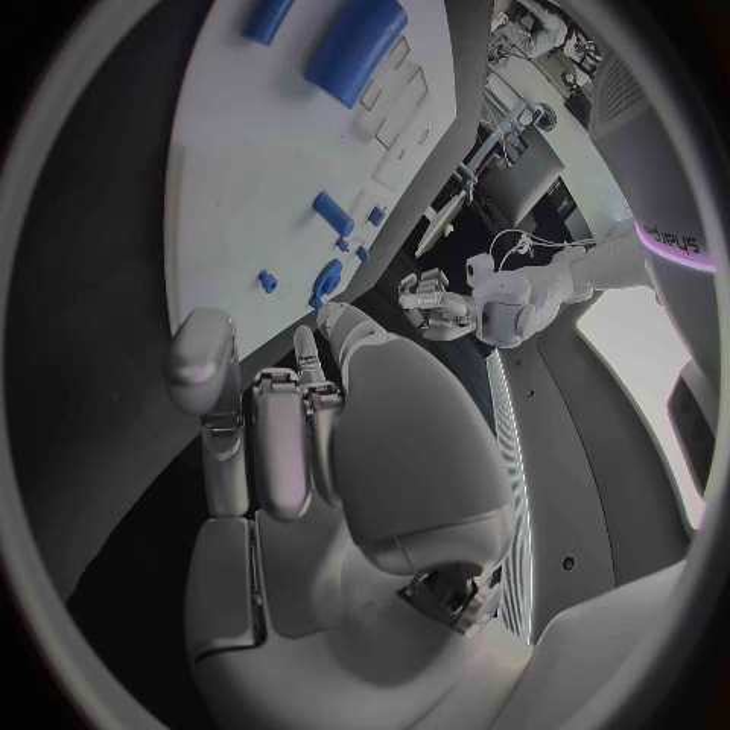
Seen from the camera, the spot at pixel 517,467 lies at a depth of 131 centimeters.
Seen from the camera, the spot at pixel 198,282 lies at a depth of 10 centimeters.
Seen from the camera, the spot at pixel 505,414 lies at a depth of 176 centimeters.
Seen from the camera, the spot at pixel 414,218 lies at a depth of 58 centimeters.
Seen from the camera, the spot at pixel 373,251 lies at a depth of 49 centimeters.
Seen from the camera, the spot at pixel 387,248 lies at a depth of 58 centimeters.
